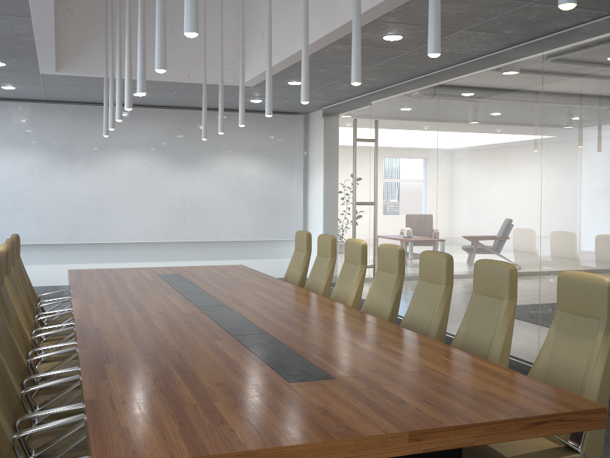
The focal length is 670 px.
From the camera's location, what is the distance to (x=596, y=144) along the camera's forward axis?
246 inches

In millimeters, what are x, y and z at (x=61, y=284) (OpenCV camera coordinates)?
(-4400, 1006, 11966)

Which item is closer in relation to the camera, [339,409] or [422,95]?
[339,409]

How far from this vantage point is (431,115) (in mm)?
8934

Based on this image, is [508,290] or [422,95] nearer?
[508,290]

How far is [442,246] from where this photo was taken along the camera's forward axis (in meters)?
8.73

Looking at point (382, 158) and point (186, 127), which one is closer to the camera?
point (382, 158)

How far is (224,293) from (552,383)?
331 cm

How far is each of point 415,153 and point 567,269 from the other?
3230 mm

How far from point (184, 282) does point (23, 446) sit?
12.7ft

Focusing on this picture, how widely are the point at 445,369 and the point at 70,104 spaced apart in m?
9.96

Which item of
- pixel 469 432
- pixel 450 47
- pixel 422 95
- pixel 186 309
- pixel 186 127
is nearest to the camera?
pixel 469 432

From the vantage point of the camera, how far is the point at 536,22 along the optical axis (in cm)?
626

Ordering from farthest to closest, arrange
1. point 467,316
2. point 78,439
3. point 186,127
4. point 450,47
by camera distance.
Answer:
point 186,127
point 450,47
point 467,316
point 78,439

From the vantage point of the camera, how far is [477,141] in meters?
7.99

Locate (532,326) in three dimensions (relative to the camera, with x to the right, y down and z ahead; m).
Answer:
(2.39, 1.03, 7.14)

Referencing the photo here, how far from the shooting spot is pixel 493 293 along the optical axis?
4846mm

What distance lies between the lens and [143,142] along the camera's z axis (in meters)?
12.1

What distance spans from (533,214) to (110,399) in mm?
5237

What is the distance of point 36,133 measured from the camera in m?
11.5

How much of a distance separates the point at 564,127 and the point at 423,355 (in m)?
3.58

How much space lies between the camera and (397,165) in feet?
32.3

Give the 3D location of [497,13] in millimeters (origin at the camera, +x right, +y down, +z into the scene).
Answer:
(1719, -1926, 5944)
